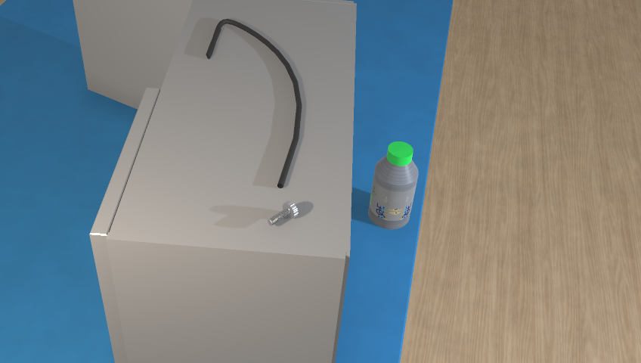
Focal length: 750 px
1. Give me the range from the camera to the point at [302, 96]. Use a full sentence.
The distance between the lens and the point at [302, 96] is 74.8 cm.
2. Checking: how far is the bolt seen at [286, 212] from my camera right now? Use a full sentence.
The z-distance from the camera to the bolt seen at [286, 212] is 61.2 cm.
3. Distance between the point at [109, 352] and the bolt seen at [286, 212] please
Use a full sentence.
The Euclidean distance from the point at [109, 352] to the bolt seen at [286, 212] measures 29.5 cm.
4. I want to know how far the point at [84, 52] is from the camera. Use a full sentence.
The depth of the point at [84, 52] is 106.1 cm.
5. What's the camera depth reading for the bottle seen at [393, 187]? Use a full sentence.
From where the picture was taken, the bottle seen at [393, 187] is about 89.0 cm away.
